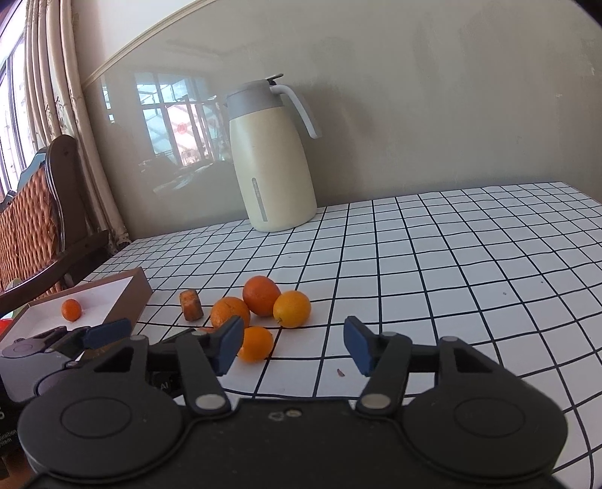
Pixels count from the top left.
Operator: which is deeper the spot at [486, 250] or the spot at [81, 193]
1) the spot at [81, 193]
2) the spot at [486, 250]
Robot: 1
Operator: How far into the scene is the spot at [252, 75], counting from the camera?
1) 25.6 cm
2) 50.2 cm
3) 98.3 cm
Robot: 2
Operator: Where along the depth axis is the spot at [234, 79], counting from the camera?
1) 51.3 cm
2) 94.0 cm
Robot: 1
Operator: The spot at [486, 250] to the spot at [81, 193], how far?
1) 33.4 cm
2) 68.1 cm
3) 97.2 cm
4) 47.7 cm
Robot: 3
Operator: So how far away from us is the spot at [199, 350] in this picture?
1) 69.9 cm
2) 16.5 cm
3) 8.0 cm
4) 34.0 cm
Robot: 3
Operator: Tell me the distance from the viewpoint to the spot at [72, 267].
1) 37.3 cm
2) 58.4 cm
Robot: 2
Operator: How far is the spot at [252, 75] from the spot at [182, 123]?
1) 20.9 cm
2) 5.8 cm
3) 8.9 cm
4) 13.7 cm
Robot: 1
